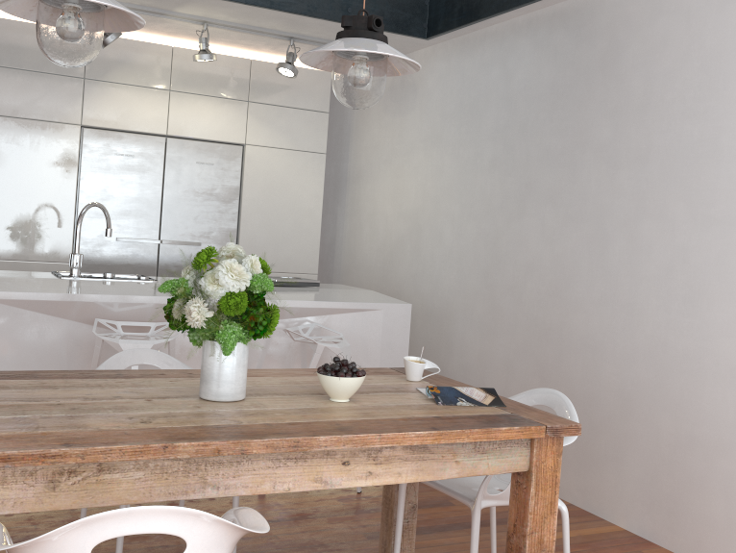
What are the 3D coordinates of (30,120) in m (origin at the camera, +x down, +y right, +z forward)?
(-1.01, -2.18, 5.52)

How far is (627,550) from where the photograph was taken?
11.7 feet

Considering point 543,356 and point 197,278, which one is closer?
point 197,278

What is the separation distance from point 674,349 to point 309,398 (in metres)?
1.81

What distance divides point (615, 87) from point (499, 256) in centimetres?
120

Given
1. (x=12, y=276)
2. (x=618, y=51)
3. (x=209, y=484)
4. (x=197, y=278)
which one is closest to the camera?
(x=209, y=484)

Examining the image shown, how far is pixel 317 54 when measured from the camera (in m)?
2.60

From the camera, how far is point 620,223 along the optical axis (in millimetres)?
3912

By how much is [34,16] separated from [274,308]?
3.37 feet

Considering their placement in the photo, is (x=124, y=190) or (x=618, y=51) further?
(x=124, y=190)

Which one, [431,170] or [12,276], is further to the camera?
[431,170]

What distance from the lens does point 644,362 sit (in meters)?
3.75

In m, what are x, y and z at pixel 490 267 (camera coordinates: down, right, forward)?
(-0.05, 0.70, 4.85)

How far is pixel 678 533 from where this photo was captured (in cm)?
354

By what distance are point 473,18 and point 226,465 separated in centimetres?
356

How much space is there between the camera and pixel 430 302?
5.44m

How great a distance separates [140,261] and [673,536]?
386 cm

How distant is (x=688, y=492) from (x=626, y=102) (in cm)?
174

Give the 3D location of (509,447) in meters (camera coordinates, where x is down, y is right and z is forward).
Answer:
(0.47, 0.39, 2.38)

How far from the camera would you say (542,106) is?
447 cm

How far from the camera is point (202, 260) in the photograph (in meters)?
2.33

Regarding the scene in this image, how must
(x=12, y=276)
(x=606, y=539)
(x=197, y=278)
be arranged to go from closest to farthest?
(x=197, y=278) < (x=606, y=539) < (x=12, y=276)

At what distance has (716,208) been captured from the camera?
3.41 m
